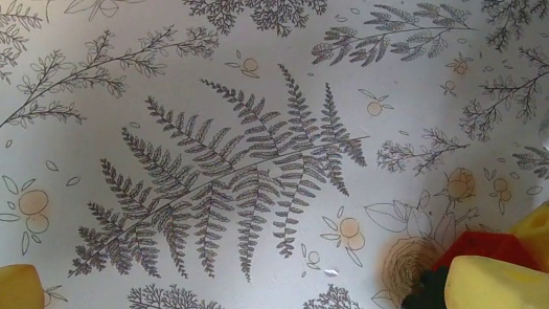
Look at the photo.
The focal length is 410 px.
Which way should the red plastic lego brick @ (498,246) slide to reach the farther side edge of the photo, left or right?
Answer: Left
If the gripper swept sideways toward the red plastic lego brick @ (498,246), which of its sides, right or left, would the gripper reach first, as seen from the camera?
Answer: Left
